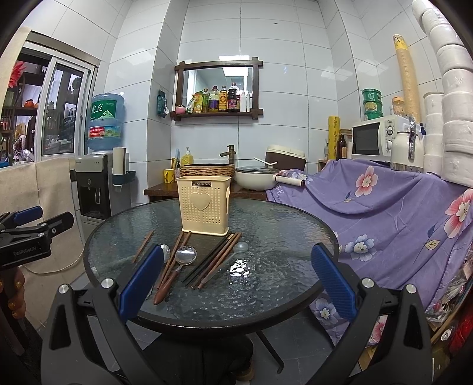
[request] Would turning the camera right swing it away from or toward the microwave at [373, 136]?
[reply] toward
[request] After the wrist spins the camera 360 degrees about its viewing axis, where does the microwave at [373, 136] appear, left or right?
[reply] right
